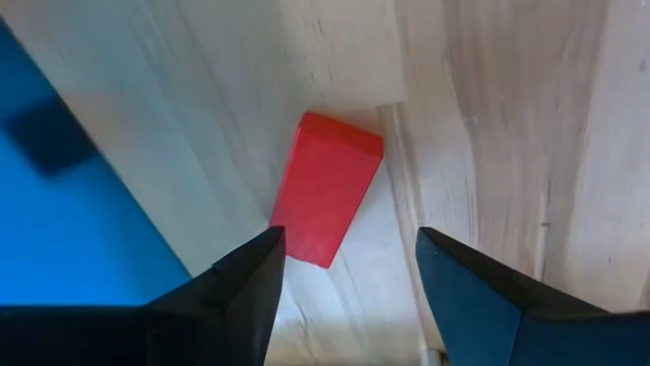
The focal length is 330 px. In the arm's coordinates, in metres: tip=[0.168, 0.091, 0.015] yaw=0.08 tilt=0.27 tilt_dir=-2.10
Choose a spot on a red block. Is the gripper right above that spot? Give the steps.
Red block: pixel (327, 188)
Spot straight below the gripper: (361, 212)
Gap right in the picture: about -0.013 m
Gap up in the picture: about 0.011 m
Picture right, in the arm's axes = (cos(yaw), sin(yaw)) = (cos(0.08), sin(0.08)) = (0.997, 0.080)
Picture up, in the arm's axes = (-sin(yaw), cos(yaw)) = (-0.080, 0.997)
Move = gap right * picture right + gap up * picture up = -0.013 * (0.997, 0.080) + 0.011 * (-0.080, 0.997) = (-0.014, 0.010) m
Goal = tip + move = (0.168, 0.091) + (-0.014, 0.010) = (0.154, 0.101) m
Distance to move = sqrt((-0.014)^2 + 0.010^2) = 0.017 m
Lined up (within 0.02 m)? 0.017 < 0.02, so yes
